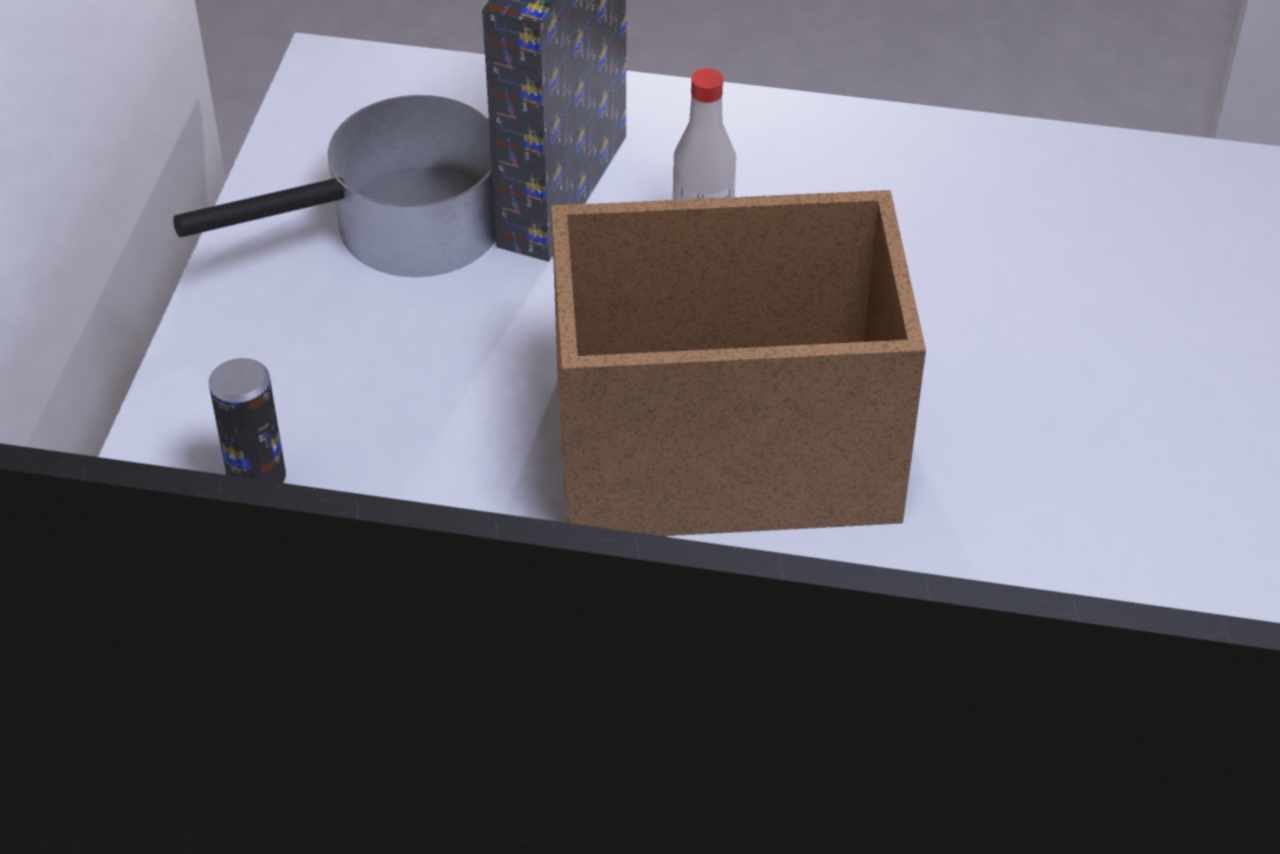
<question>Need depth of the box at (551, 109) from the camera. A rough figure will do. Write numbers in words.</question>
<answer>Two hundred fourteen centimetres.</answer>
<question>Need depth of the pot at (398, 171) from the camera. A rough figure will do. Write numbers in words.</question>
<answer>Two hundred thirty-five centimetres.</answer>
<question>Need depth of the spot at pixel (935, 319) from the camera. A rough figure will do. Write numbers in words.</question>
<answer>Two hundred twenty-one centimetres.</answer>
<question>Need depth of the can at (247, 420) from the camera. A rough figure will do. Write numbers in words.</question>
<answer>One hundred ninety-seven centimetres.</answer>
